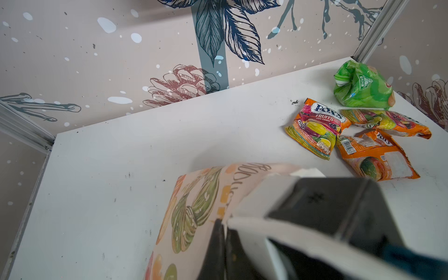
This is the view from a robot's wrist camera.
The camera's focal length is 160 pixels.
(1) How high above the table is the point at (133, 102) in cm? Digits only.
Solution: 2.6
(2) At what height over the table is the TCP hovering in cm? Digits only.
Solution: 28.4
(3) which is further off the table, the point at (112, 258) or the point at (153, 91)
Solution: point at (153, 91)
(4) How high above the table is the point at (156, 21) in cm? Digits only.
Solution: 22.2
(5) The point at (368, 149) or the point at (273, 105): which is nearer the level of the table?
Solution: point at (273, 105)
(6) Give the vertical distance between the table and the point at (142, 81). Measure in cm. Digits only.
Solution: 8.6
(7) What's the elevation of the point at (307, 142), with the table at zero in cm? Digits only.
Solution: 2.3
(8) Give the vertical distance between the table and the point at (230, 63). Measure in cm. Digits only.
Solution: 7.4
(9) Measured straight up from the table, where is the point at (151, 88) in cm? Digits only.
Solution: 5.8
